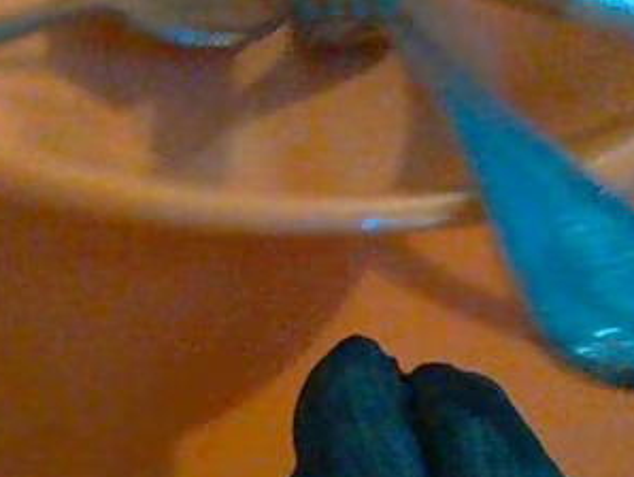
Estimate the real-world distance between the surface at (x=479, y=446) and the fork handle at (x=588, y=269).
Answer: Close to 0.024 metres.
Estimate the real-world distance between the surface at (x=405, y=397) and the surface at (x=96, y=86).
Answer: Close to 0.101 metres.
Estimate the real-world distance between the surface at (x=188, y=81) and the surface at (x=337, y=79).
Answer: Close to 0.030 metres.
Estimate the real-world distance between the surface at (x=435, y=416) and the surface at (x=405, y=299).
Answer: Close to 0.080 metres.
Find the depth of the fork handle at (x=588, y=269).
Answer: 0.085 metres from the camera.
